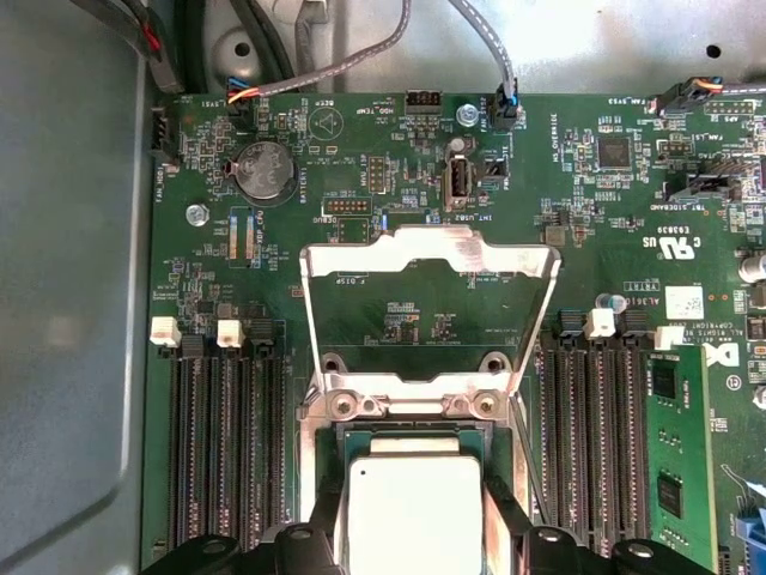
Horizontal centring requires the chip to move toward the left.
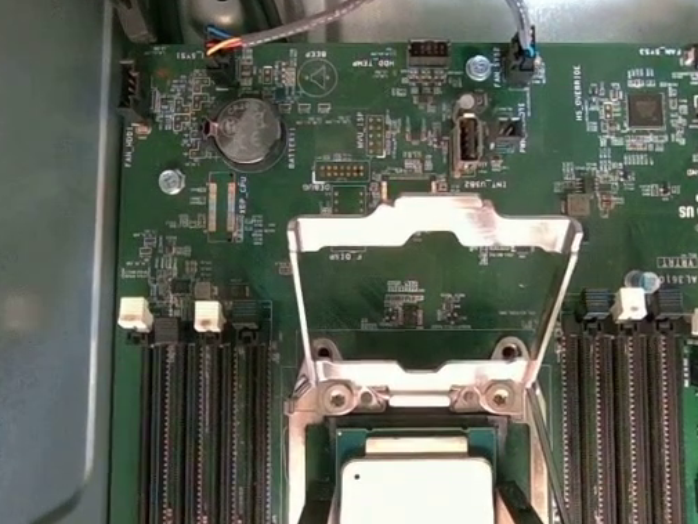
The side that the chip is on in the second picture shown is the right.
